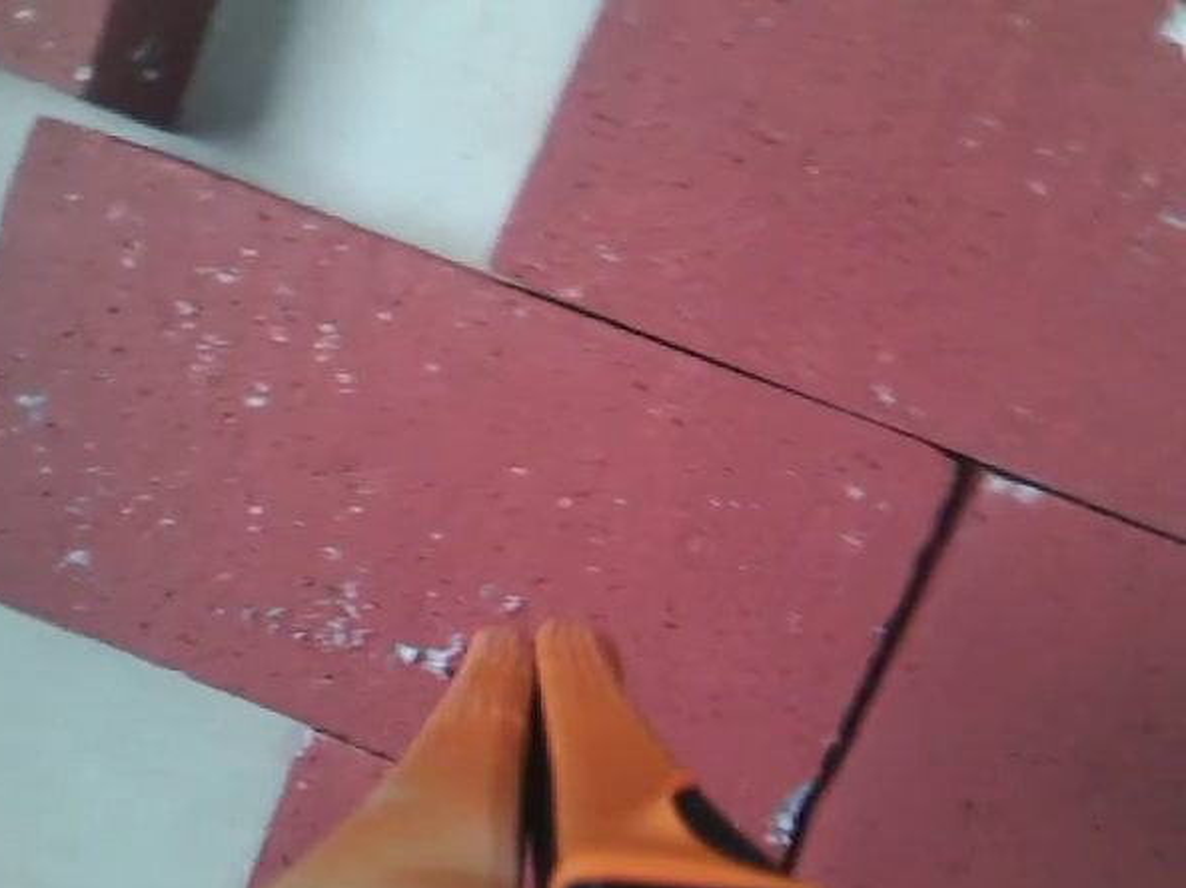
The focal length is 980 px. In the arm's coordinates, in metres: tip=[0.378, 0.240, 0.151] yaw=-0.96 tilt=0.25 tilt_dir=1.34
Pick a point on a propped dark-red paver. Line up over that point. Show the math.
Propped dark-red paver: pixel (264, 447)
Spot straight below the gripper: (616, 486)
Gap right in the picture ~ -0.087 m
Gap up in the picture ~ 0.005 m
Picture right, in the arm's axes = (cos(yaw), sin(yaw)) = (cos(-0.96), sin(-0.96)) = (0.574, -0.819)
Picture up, in the arm's axes = (-sin(yaw), cos(yaw)) = (0.819, 0.574)
Move = gap right * picture right + gap up * picture up = -0.087 * (0.574, -0.819) + 0.005 * (0.819, 0.574) = (-0.046, 0.074) m
New position = tip + move = (0.378, 0.240) + (-0.046, 0.074) = (0.332, 0.314) m
Length of the move = sqrt((-0.046)**2 + 0.074**2) = 0.087 m
Lined up already (within 0.02 m)? 0.087 >= 0.02, so no
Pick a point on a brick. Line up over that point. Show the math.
Brick: pixel (1001, 819)
Spot straight below the gripper: (616, 486)
Gap right in the picture ~ 0.094 m
Gap up in the picture ~ -0.075 m
Picture right, in the arm's axes = (cos(yaw), sin(yaw)) = (cos(-0.96), sin(-0.96)) = (0.574, -0.819)
Picture up, in the arm's axes = (-sin(yaw), cos(yaw)) = (0.819, 0.574)
Move = gap right * picture right + gap up * picture up = 0.094 * (0.574, -0.819) + (-0.075) * (0.819, 0.574) = (-0.007, -0.120) m
New position = tip + move = (0.378, 0.240) + (-0.007, -0.120) = (0.371, 0.120) m
Length of the move = sqrt((-0.007)**2 + (-0.120)**2) = 0.120 m
Lined up already (within 0.02 m)? 0.120 >= 0.02, so no
